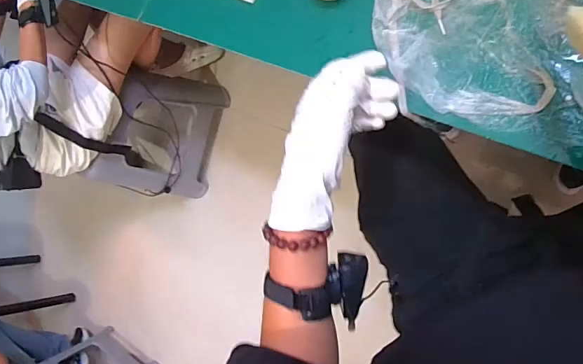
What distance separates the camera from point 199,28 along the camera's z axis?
1.919 ft

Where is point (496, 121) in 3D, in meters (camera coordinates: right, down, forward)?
(0.215, -0.062, 0.414)

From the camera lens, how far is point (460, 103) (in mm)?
430

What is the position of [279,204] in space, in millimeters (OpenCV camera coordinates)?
(-11, 20, 381)

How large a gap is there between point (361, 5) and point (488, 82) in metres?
0.179

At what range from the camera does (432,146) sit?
2.089 ft

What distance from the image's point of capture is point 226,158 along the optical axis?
1.441m

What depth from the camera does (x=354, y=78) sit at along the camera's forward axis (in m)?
0.373

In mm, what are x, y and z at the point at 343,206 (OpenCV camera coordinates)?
(83, 39, 686)

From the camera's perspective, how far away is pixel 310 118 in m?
0.375

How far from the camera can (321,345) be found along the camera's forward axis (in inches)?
16.61

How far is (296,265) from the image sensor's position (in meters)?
0.385

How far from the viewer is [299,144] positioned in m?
0.374
